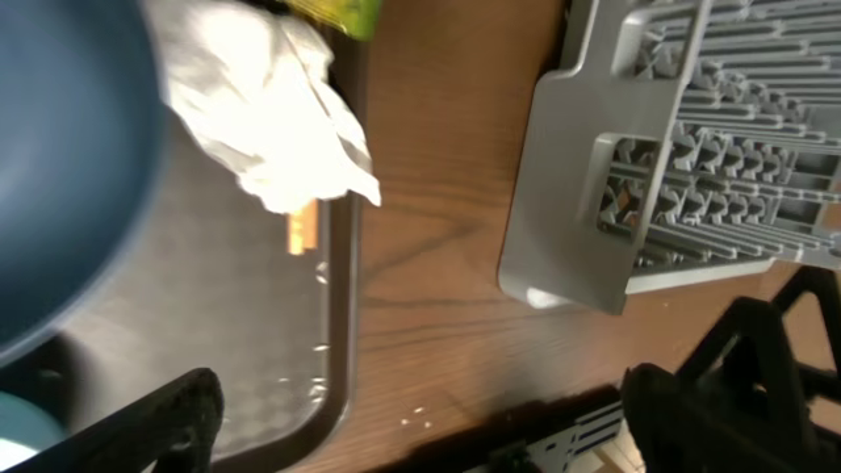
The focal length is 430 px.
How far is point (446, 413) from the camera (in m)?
0.359
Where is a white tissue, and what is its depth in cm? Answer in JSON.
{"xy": [267, 117], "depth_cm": 19.1}
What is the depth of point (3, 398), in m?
0.178
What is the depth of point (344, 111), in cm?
20.6
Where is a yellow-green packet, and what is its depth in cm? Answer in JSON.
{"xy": [355, 24], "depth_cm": 19.6}
